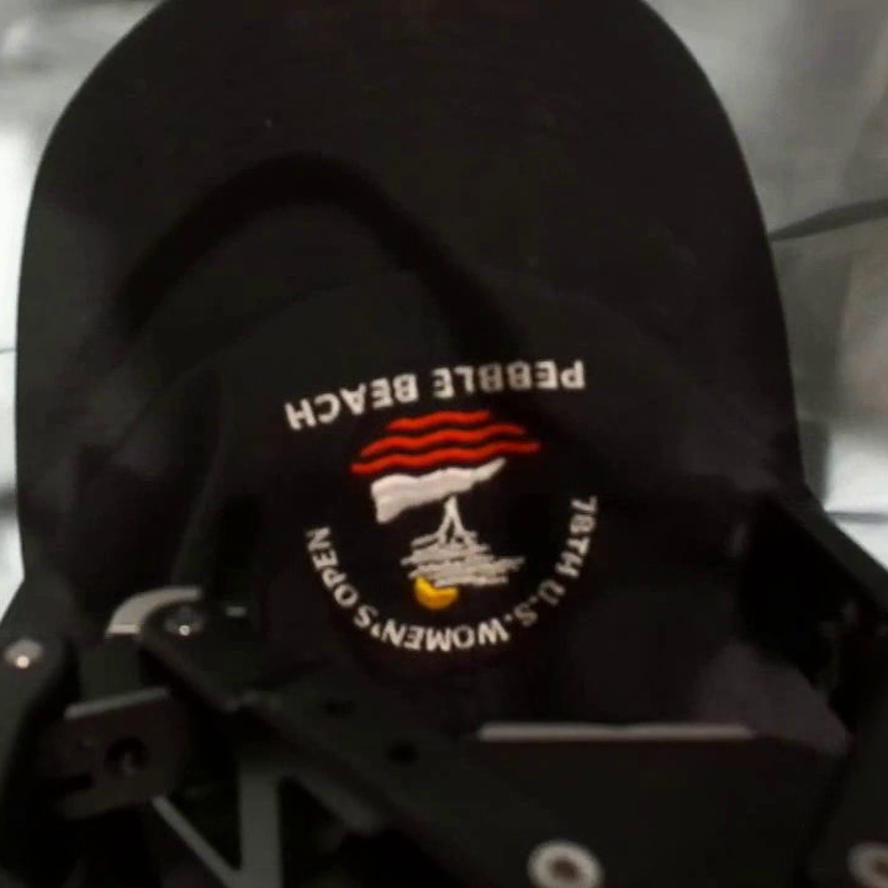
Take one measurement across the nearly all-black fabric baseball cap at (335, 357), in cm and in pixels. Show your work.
Physical span ≈ 16.2 cm
Edge pixels: (18, 347), (788, 373)
Apparent span = √((788 - 18)² + (373 - 347)²) = 770 px
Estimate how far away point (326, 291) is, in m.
0.165
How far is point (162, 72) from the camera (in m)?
0.183
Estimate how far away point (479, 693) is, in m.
0.167
